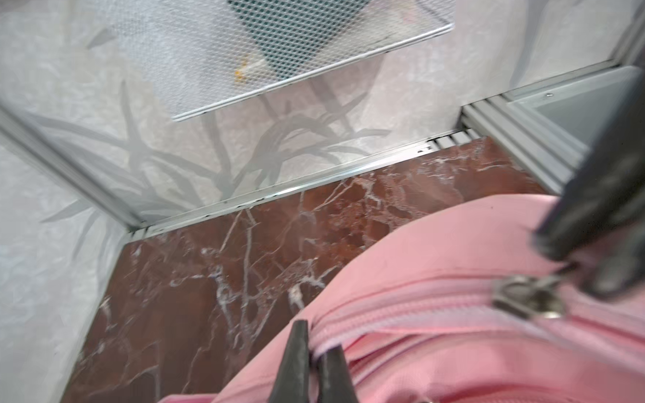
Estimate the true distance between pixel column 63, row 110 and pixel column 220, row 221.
about 11 in
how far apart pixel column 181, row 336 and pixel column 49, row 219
about 12 in
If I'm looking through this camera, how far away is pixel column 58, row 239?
about 15 in
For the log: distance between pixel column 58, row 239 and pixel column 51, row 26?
about 12 in
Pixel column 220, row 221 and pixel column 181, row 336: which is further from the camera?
pixel column 220, row 221
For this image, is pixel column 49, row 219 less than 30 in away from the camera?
yep
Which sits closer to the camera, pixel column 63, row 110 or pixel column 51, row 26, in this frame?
pixel column 51, row 26
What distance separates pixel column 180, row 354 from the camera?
about 13 in
